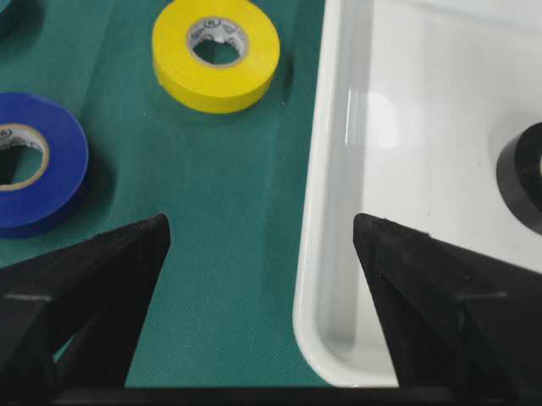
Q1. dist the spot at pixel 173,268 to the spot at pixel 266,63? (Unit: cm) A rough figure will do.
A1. around 13cm

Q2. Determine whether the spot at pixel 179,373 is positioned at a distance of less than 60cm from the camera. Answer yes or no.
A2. yes

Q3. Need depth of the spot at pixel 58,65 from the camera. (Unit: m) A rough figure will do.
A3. around 0.32m

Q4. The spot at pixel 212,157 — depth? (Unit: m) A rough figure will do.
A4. around 0.31m

